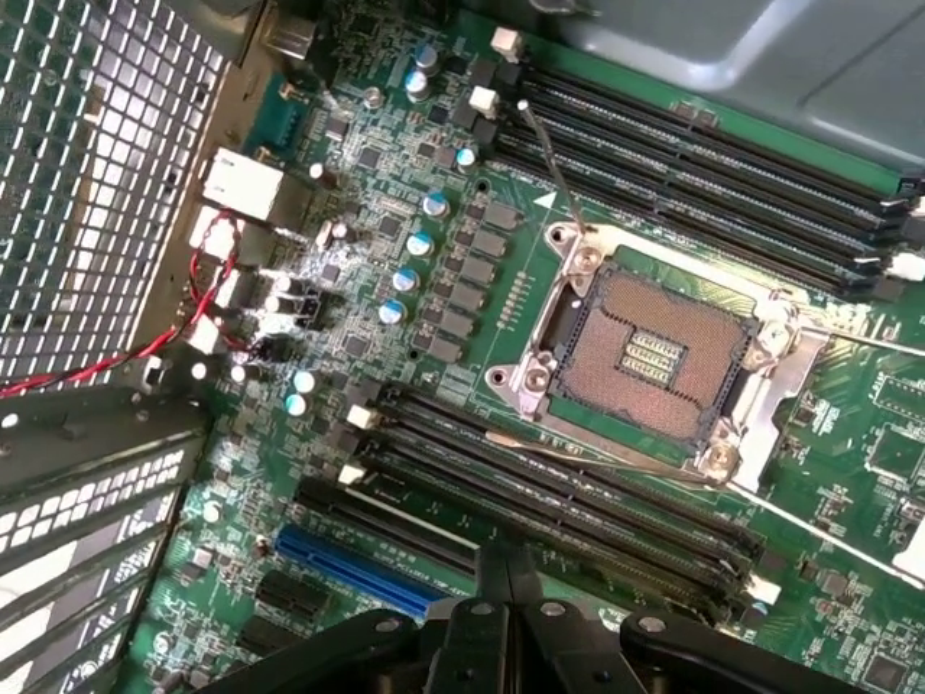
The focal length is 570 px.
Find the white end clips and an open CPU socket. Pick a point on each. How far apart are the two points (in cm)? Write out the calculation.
White end clips: at (362, 418), depth ≈ 19.7 cm
Open CPU socket: at (658, 347), depth ≈ 20.3 cm
Gap in the image plane ≈ 10.8 cm
Depth gap = 20.3 − 19.7 = 0.6 cm
Total distance = √(gap in the image plane² + depth gap²) = √(10.8² + 0.6²) = 10.8 cm
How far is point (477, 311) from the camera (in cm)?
21.0
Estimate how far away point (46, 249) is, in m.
0.141
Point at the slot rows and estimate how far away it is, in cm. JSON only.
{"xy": [564, 493], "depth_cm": 20.7}
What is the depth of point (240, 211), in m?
0.188
